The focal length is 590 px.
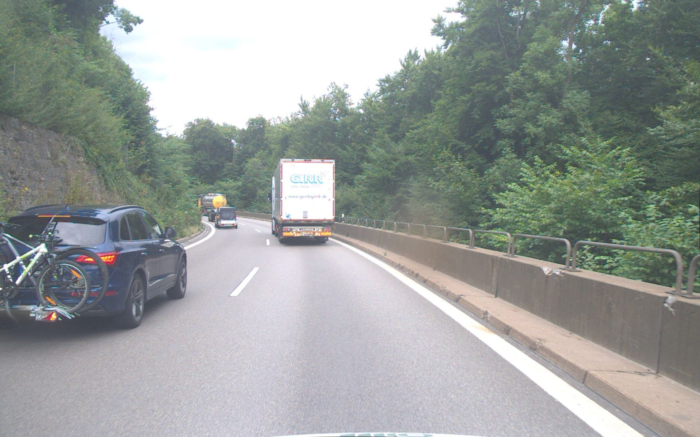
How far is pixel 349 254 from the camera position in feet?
72.6

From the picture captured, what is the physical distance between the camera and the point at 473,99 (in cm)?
3497

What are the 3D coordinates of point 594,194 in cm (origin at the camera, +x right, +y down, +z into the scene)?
(828, -67, 2040)

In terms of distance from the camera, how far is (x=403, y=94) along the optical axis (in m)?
59.3

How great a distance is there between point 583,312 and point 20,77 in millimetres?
15220

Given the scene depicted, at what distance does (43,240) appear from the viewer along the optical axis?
5.75m

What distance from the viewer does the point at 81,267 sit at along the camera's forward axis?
6304mm

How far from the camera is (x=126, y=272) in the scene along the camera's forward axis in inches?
295

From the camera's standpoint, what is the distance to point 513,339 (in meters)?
7.29

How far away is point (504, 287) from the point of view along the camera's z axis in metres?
10.2

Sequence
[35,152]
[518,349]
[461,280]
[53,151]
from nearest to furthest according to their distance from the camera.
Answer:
1. [518,349]
2. [461,280]
3. [35,152]
4. [53,151]

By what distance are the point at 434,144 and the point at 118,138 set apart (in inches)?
799

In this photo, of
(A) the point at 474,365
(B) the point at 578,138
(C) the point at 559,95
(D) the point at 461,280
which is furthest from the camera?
(C) the point at 559,95

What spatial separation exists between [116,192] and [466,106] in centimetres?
2049

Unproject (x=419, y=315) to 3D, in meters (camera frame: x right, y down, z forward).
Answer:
(0.97, 1.46, 8.95)

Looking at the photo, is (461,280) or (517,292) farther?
(461,280)

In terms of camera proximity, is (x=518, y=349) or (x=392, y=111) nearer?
(x=518, y=349)

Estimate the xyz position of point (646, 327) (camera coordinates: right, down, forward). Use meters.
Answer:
(2.88, 1.06, 5.84)

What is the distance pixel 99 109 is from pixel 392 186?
43259 millimetres

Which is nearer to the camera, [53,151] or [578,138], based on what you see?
[53,151]

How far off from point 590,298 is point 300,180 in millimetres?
20643

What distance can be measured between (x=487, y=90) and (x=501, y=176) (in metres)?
5.27

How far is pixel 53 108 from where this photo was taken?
58.2ft
